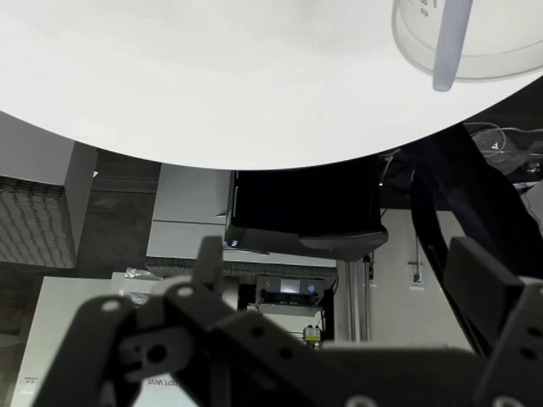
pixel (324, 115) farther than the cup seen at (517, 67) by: 0.22 m
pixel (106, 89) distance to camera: 0.40 m
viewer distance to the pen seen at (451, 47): 0.20 m
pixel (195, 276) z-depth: 0.13 m
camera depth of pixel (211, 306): 0.11 m
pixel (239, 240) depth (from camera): 1.52 m
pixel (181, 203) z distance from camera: 1.81 m
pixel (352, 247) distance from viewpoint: 1.28 m
